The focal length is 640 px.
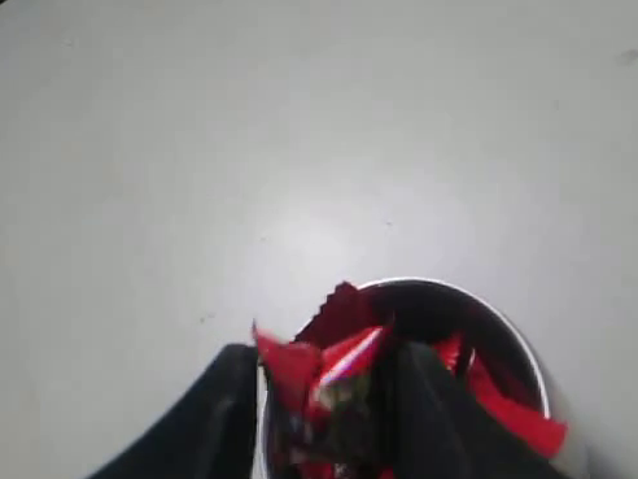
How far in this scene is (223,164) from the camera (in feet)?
1.057

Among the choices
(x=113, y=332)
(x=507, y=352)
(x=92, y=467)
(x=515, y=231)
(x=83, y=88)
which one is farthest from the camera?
(x=83, y=88)

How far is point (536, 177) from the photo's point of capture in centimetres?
24.7

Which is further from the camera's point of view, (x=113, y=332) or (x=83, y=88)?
(x=83, y=88)

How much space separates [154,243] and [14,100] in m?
0.203

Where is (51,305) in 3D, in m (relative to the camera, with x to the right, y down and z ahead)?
(-0.131, 0.032, 0.319)

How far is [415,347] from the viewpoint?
0.114 meters

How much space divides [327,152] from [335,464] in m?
0.187

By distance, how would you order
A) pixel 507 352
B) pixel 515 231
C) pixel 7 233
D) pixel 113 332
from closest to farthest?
pixel 507 352 → pixel 515 231 → pixel 113 332 → pixel 7 233

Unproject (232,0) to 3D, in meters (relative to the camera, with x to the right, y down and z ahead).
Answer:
(-0.054, -0.148, 0.395)

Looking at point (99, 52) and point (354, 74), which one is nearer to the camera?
point (354, 74)

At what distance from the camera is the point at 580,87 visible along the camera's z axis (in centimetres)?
26.0

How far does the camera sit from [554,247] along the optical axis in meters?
0.229

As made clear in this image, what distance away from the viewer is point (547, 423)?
0.416 ft

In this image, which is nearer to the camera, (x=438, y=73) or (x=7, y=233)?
(x=438, y=73)

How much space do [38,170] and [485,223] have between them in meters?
0.271

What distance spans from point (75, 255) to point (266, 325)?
12.7cm

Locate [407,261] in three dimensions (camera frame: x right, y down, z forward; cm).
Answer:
(3.5, 0.9, 25.1)

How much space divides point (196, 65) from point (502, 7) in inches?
6.94

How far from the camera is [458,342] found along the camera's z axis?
0.159 meters

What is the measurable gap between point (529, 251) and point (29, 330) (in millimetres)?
236

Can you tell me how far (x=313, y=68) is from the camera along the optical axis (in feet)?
1.090

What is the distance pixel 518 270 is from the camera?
23.0 cm
